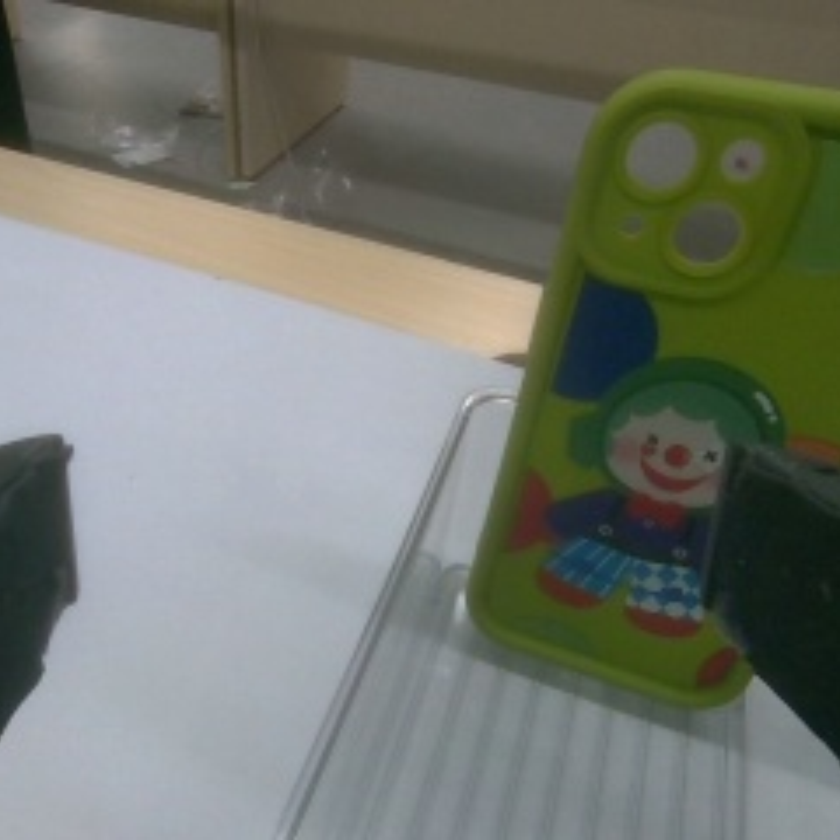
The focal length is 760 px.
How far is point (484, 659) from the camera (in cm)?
22.4
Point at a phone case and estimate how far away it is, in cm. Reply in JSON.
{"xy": [789, 218], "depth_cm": 14.7}
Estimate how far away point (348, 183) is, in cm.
180.5
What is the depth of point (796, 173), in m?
0.144
